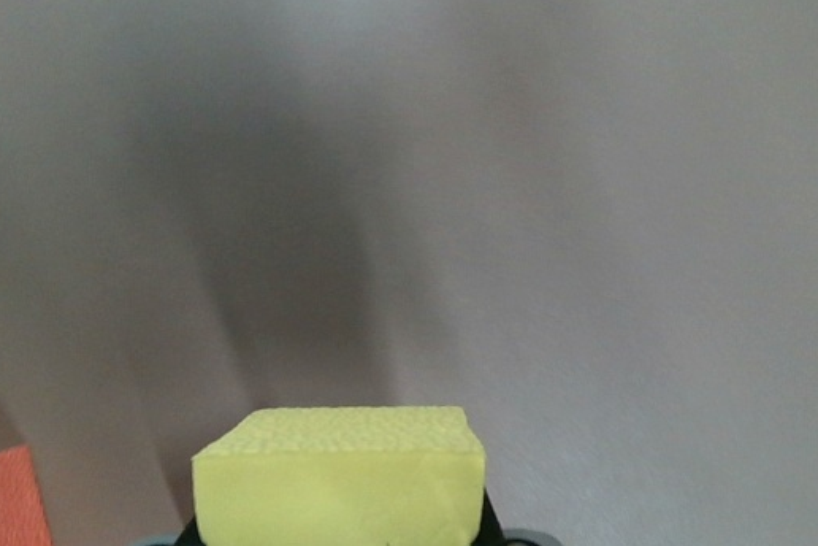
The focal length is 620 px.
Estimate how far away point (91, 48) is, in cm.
31.6
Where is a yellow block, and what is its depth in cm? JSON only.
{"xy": [336, 515], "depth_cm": 12.2}
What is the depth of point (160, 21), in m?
0.314
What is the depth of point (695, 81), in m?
0.289
